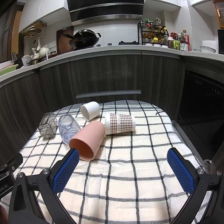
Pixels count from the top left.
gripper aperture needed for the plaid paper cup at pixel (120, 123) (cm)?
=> Roughly 5.9 centimeters.
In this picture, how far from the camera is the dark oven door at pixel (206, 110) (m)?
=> Roughly 0.570 meters.
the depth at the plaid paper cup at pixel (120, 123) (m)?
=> Roughly 0.311 meters.
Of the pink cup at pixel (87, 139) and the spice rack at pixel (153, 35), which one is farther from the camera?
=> The spice rack.
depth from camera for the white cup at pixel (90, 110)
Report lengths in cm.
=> Roughly 38.4 centimeters.
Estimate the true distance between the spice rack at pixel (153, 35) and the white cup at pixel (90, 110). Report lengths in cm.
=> Roughly 119.1 centimeters.
